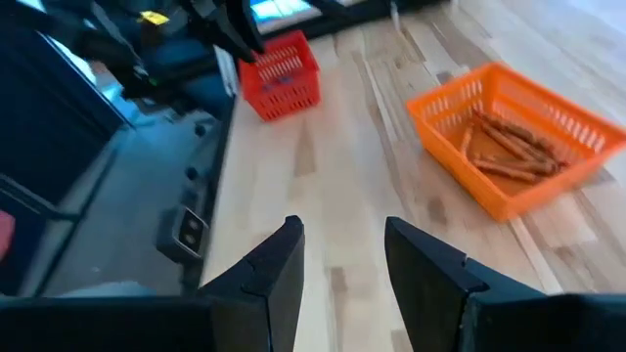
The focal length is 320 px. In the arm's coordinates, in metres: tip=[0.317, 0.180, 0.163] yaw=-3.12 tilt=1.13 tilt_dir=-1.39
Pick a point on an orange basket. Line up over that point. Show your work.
Orange basket: pixel (509, 137)
Where the gripper would land: below the image
Offset right in the image ≈ 0.140 m
Offset up in the image ≈ 0.190 m
Image right, in the arm's axes = (cos(yaw), sin(yaw)) = (cos(-3.12), sin(-3.12)) = (-1.000, -0.022)
Image up, in the arm's axes = (-sin(yaw), cos(yaw)) = (0.022, -1.000)
Move = offset right × image right + offset up × image up = 0.140 × (-1.000, -0.022) + 0.190 × (0.022, -1.000) = (-0.136, -0.193) m
Goal = tip + move = (0.317, 0.180) + (-0.136, -0.193) = (0.181, -0.013) m
Length of the move = √((-0.136)² + (-0.193)²) = 0.236 m
Already lined up (within 0.02 m)? 0.236 ≥ 0.02, so no
